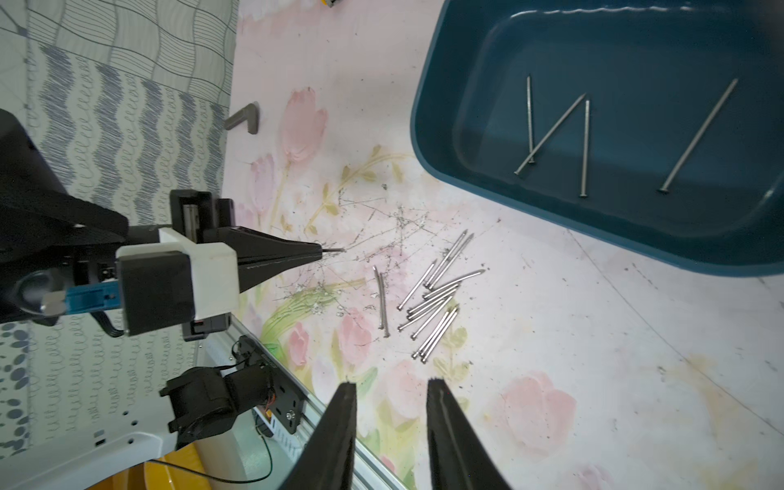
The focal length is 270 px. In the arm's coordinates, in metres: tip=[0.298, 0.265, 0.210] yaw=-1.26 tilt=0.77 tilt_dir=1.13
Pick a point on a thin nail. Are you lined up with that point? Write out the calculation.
Thin nail: at (695, 140)
Where the gripper would land if it went straight down: (511, 304)
Gap right in the image ≈ 0.117 m
Gap up in the image ≈ 0.116 m
Image right, in the arm's axes = (cos(yaw), sin(yaw)) = (cos(-1.26), sin(-1.26)) = (0.306, -0.952)
Image up, in the arm's axes = (-sin(yaw), cos(yaw)) = (0.952, 0.306)
Move = gap right × image right + gap up × image up = 0.117 × (0.306, -0.952) + 0.116 × (0.952, 0.306) = (0.146, -0.076) m
Target = tip + move = (0.298, 0.265) + (0.146, -0.076) = (0.444, 0.189) m
Distance to move = √(0.146² + (-0.076)²) = 0.165 m
Lined up (within 0.02 m)? 0.165 ≥ 0.02, so no
